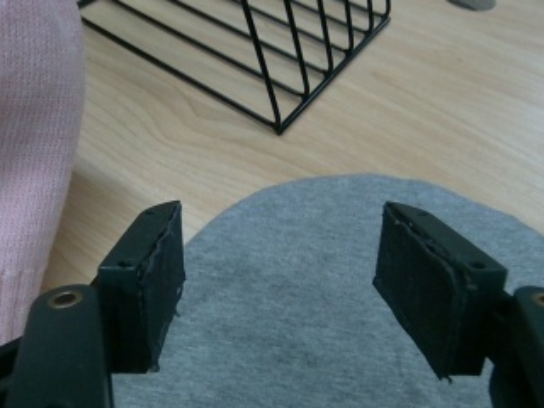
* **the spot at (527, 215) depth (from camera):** 21 cm
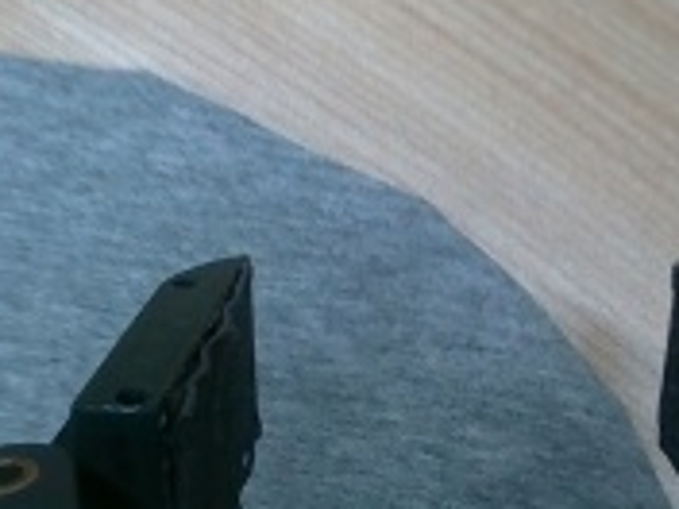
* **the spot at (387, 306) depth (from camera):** 12 cm
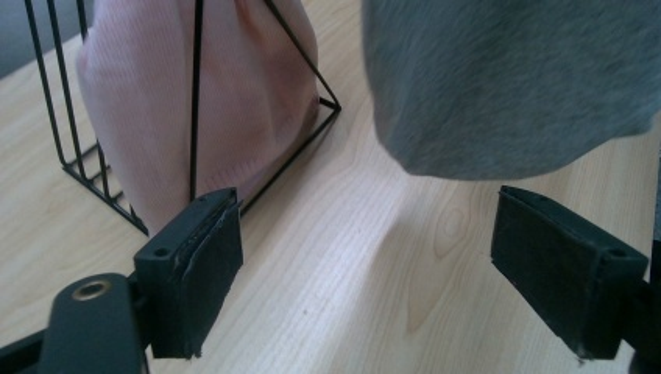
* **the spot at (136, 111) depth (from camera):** 14 cm
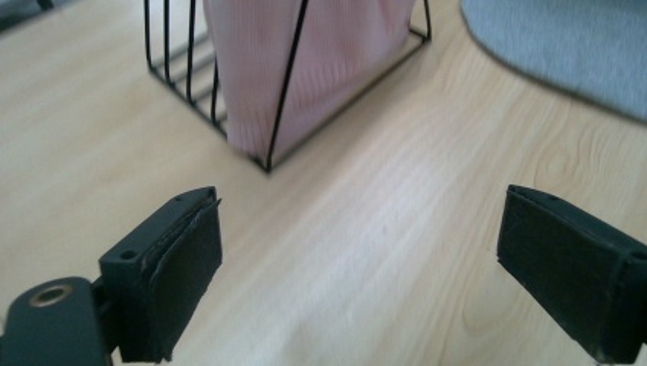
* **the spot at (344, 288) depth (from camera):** 18 cm
